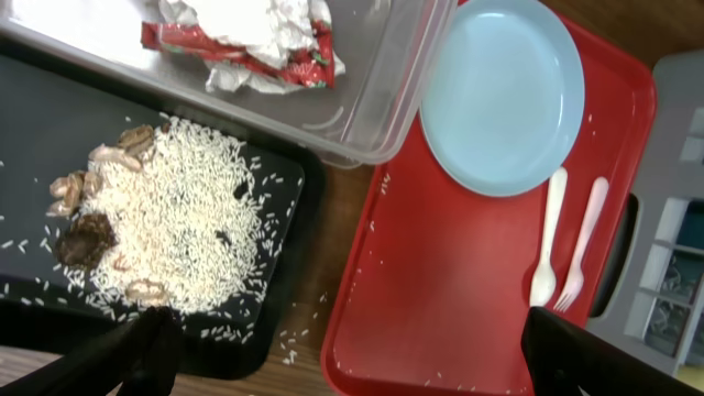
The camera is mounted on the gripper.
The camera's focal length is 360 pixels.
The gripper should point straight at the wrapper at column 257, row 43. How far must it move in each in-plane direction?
left 6.7 centimetres; up 6.0 centimetres

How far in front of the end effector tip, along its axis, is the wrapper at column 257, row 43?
20.0 centimetres

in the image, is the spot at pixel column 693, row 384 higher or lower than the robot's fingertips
lower

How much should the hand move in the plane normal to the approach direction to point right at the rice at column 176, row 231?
left 13.8 centimetres; down 7.3 centimetres

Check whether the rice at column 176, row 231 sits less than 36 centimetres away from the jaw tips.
yep

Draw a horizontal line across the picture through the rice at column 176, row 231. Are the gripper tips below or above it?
below

